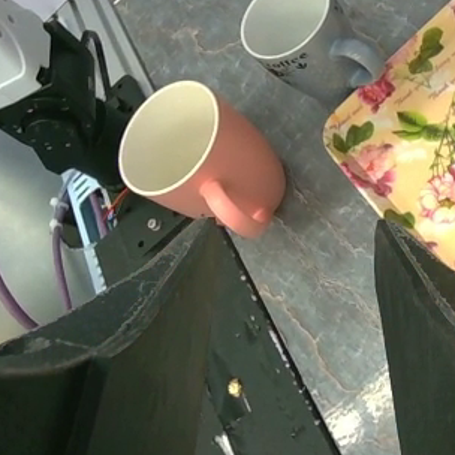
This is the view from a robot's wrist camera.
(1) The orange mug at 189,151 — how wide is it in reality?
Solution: 7.3cm.
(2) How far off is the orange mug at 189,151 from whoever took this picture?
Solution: 42.0cm.
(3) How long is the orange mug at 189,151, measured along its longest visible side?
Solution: 11.7cm.
